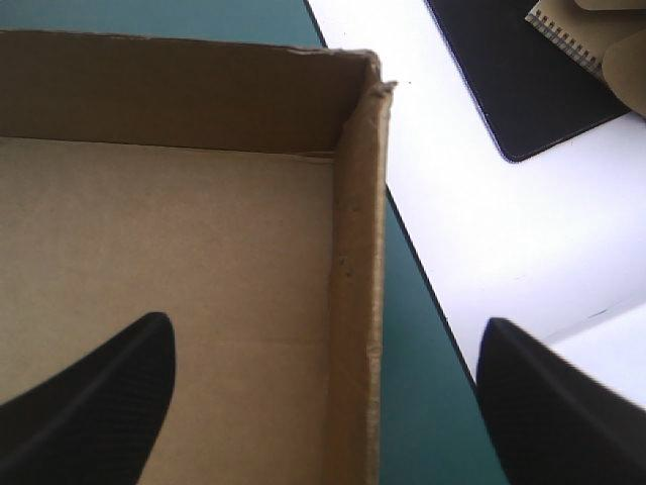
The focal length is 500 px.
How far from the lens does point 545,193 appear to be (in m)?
0.306

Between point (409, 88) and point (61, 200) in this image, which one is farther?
point (409, 88)

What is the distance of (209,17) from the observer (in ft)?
0.930

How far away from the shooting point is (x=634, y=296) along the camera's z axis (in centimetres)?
28.6

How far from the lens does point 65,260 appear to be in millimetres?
252

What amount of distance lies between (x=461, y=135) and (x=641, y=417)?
0.824 feet

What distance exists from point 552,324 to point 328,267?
0.138 meters

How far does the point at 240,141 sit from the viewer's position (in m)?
0.252

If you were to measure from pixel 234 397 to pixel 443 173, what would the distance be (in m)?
0.177

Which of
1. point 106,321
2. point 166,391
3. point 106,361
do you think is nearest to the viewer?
point 106,361

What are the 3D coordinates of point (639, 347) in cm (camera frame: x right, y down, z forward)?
(17.0, 6.8, 26.9)

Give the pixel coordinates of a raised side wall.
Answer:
[358, 254]

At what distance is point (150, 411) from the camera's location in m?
0.107

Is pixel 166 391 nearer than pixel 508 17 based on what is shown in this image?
Yes

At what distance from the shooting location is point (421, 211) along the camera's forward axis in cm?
30.5

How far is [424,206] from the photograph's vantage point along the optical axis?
0.305 meters

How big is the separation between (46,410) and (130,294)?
0.597 ft

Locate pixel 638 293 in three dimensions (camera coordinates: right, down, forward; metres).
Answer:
(0.180, 0.042, 0.286)
